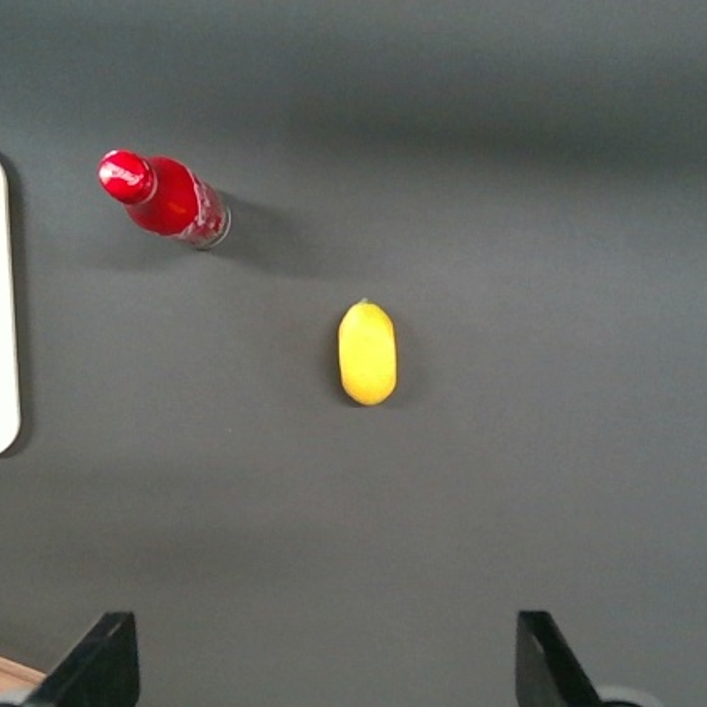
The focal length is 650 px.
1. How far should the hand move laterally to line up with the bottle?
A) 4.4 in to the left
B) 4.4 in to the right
A
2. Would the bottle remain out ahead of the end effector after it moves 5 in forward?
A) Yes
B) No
A
